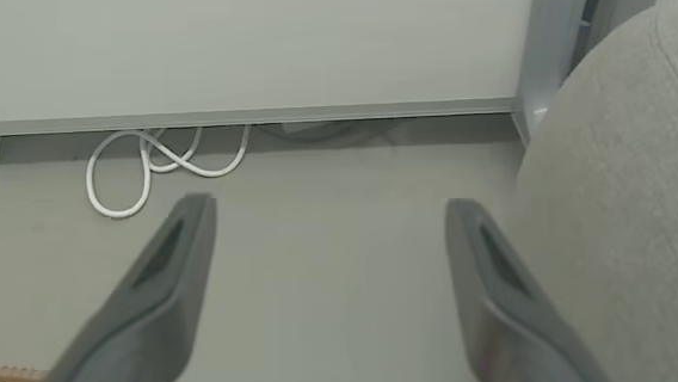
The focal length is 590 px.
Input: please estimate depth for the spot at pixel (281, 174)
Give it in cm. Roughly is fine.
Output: 70 centimetres
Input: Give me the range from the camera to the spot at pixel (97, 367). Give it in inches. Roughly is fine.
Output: 3 inches
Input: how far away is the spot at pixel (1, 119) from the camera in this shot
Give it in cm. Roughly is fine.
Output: 68 centimetres
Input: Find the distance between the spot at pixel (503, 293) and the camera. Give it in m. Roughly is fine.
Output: 0.08 metres
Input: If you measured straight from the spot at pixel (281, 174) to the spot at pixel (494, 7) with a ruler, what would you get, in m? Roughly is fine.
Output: 0.31 metres
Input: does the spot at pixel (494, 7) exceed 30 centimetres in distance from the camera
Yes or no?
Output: yes
